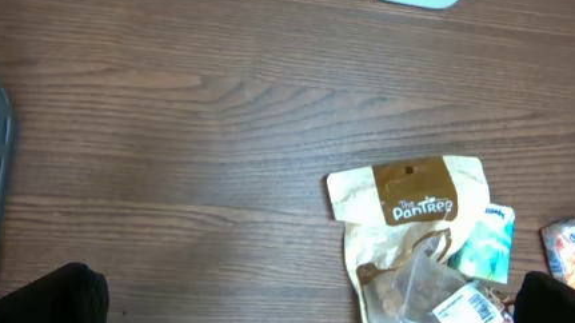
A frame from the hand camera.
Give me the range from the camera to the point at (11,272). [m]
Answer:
It's about 0.383m away.
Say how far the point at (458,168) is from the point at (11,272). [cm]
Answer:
Straight line: 41.1cm.
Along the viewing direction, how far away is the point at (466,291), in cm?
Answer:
Approximately 38.5cm.
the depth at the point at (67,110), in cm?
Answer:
Looks like 40.1cm.
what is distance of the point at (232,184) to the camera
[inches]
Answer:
16.3in from the camera.
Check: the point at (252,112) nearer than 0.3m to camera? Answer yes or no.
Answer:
no
